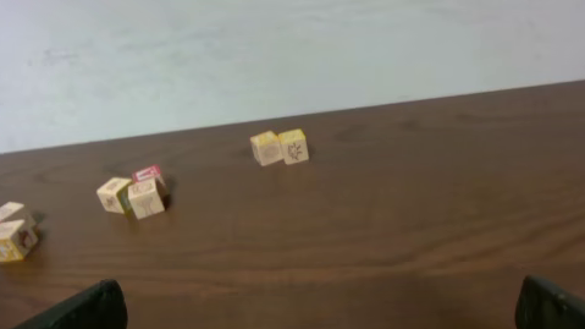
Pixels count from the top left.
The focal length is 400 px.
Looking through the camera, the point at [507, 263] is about 11.6 inches away.
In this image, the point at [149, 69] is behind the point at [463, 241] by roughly 10.6 inches.
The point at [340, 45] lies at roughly 21.6 inches from the camera.
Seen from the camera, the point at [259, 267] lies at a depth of 13.5 inches.
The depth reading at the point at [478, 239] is 12.7 inches.
